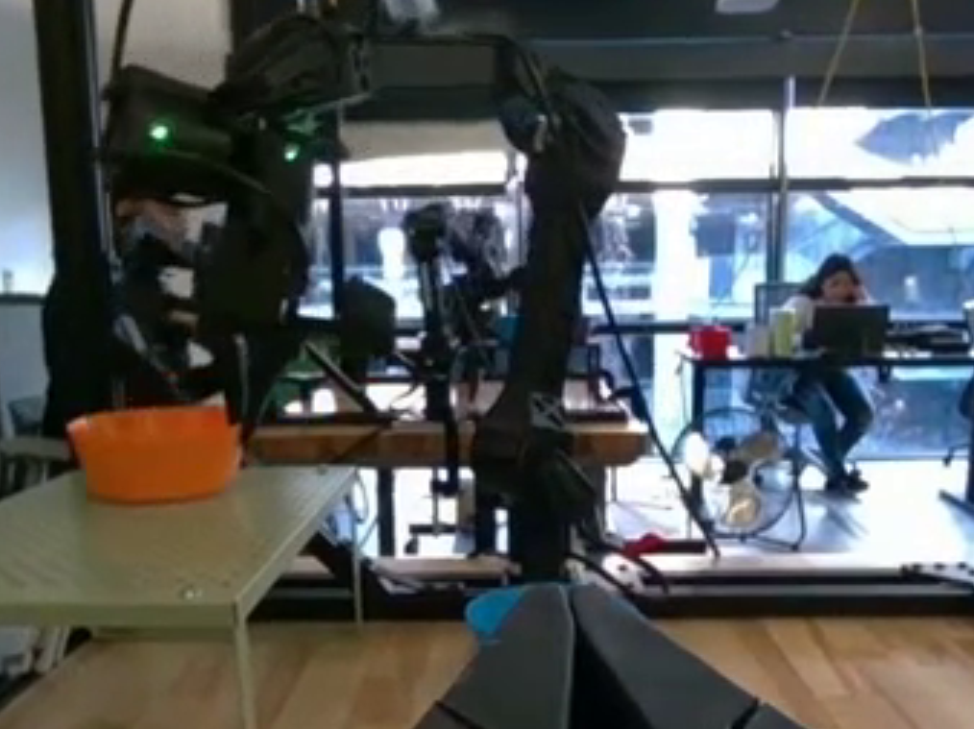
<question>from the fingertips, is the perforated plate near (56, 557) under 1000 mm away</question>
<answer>Yes</answer>
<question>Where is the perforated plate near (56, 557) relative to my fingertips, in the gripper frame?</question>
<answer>235 mm left, 149 mm down and 335 mm forward</answer>
